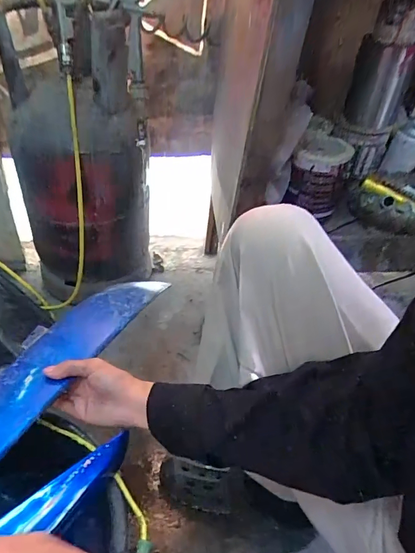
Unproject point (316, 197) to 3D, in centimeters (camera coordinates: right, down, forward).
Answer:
(20.0, -14.1, 80.5)

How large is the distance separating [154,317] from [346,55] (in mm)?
622

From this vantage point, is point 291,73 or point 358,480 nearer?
point 358,480

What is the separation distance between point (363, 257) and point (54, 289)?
28.89 inches

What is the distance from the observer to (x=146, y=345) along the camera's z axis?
2.901 ft

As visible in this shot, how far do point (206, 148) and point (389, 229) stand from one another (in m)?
0.540

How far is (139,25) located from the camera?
2.709 ft

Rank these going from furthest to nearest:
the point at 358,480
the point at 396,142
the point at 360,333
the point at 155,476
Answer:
1. the point at 396,142
2. the point at 155,476
3. the point at 360,333
4. the point at 358,480

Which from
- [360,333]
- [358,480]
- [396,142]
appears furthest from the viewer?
[396,142]

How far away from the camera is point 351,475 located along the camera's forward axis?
0.376m

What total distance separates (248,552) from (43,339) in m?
0.473

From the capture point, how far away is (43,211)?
87.7 centimetres

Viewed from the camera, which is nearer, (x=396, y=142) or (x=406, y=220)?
(x=406, y=220)

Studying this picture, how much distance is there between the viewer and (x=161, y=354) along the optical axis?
2.889 ft

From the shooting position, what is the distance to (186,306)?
100.9 cm

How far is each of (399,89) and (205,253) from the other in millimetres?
609

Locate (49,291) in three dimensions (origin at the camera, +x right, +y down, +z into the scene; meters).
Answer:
(-0.418, 0.042, 1.025)

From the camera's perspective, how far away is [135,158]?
2.904ft

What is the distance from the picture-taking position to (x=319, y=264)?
1.453 feet

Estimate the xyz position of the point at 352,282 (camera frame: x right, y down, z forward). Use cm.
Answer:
(15.0, 0.9, 44.2)

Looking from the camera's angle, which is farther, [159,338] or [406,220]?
[159,338]

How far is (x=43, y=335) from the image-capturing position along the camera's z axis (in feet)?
1.716

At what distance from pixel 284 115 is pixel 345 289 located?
1.348 ft
